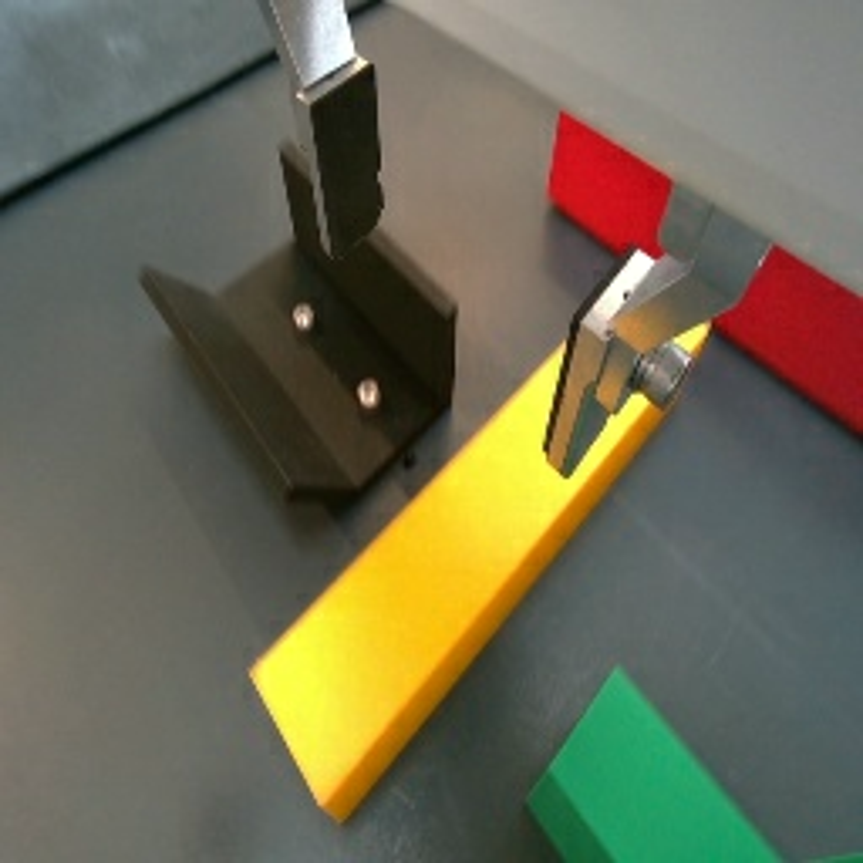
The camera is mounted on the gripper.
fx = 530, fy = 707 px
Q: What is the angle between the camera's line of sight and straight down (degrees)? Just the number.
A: 35
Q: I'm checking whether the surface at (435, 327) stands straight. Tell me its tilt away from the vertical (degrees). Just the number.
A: 1
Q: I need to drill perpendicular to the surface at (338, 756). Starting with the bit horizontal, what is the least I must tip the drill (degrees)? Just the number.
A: 89
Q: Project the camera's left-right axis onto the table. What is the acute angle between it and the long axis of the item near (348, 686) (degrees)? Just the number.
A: 42
